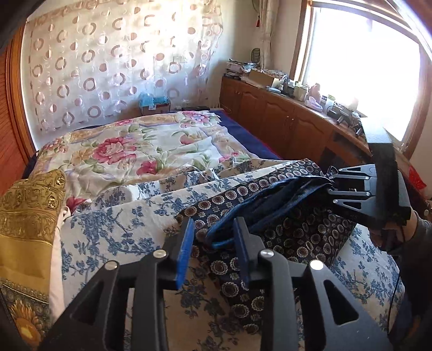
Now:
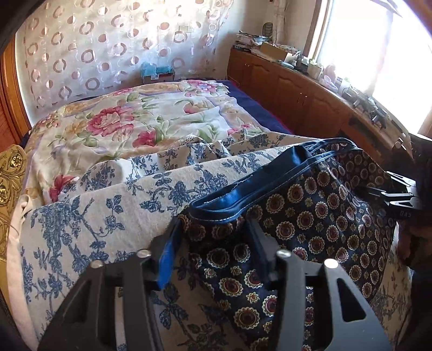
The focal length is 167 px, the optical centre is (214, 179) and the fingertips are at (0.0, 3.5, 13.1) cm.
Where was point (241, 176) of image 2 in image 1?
[216, 193]
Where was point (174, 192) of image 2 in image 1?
[175, 204]
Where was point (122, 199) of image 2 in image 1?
[142, 209]
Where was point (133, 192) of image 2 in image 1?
[149, 204]
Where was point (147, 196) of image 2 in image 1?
[158, 206]
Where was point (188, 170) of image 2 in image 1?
[183, 191]
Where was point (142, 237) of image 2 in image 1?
[155, 229]
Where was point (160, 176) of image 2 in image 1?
[165, 195]
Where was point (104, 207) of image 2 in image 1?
[130, 214]
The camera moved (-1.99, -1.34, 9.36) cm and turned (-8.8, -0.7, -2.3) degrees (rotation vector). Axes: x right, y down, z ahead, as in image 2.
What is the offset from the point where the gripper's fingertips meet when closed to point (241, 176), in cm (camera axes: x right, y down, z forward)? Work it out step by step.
In image 1: (216, 193)
Lens distortion: small
With the camera's turn undone = (216, 193) rotated by (8.8, 0.7, 2.3) degrees = (218, 167)
Disparity in x = 218 − 241 = -23 px
Pixels from centre = 218 − 214 = 4 px
Depth = (focal length × move right − pixels from centre × move ahead) / disparity = (167 × (-1.99) − 4 × 9.36) / (-23) = (-332.33 − 37.44) / (-23) = -369.77 / (-23) = 16.1 cm
Right of the camera = (x − centre x) × depth / focal length = (241 − 214) × 16.1 / 167 = 2.6 cm
Down from the camera = (y − centre y) × depth / focal length = (176 − 179) × 16.1 / 167 = -0.3 cm
From the fingertips = (right, down, depth) − fingertips = (2.6, -0.3, 16.1) − (0.0, 3.5, 13.1) = (2.6, -3.8, 3.0) cm
Is that point where the fingertips would close? no
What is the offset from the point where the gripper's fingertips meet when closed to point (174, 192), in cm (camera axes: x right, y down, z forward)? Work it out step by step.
In image 1: (175, 204)
Lens distortion: small
With the camera's turn undone = (175, 204) rotated by (8.8, 0.7, 2.3) degrees = (177, 177)
Disparity in y = 177 − 192 = -15 px
Pixels from centre = 177 − 179 = -2 px
Depth = (focal length × move down − pixels from centre × move ahead) / disparity = (167 × (-1.34) − (-2) × 9.36) / (-15) = (-223.78 − (-18.72)) / (-15) = -205.06 / (-15) = 13.7 cm
Right of the camera = (x − centre x) × depth / focal length = (174 − 214) × 13.7 / 167 = -3.3 cm
Down from the camera = (y − centre y) × depth / focal length = (192 − 179) × 13.7 / 167 = 1.1 cm
From the fingertips = (right, down, depth) − fingertips = (-3.3, 1.1, 13.7) − (0.0, 3.5, 13.1) = (-3.3, -2.4, 0.6) cm
Is that point where the fingertips would close? no
